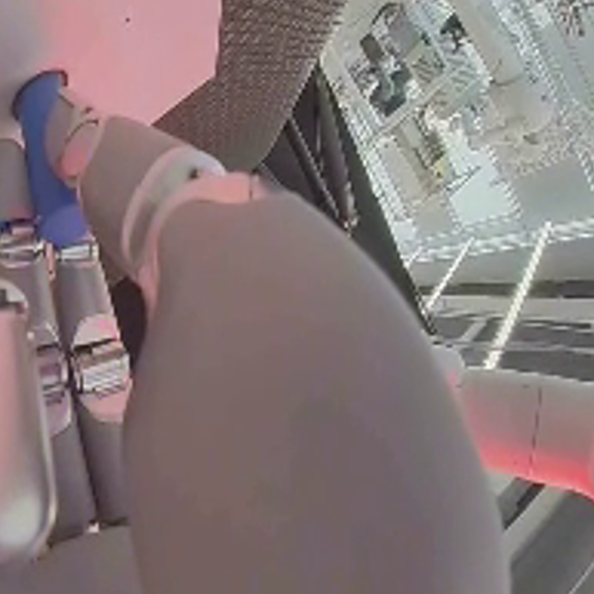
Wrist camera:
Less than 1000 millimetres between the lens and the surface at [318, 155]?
Yep

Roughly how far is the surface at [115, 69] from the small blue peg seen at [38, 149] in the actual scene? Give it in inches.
Around 2.1 inches, point to point.

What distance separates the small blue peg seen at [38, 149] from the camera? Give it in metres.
Maybe 0.106 metres.

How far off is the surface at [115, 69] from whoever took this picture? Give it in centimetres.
Roughly 14.4 centimetres from the viewpoint.

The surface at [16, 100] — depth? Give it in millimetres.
Close to 103 millimetres.

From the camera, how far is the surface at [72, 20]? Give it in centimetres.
Around 10.2 centimetres.

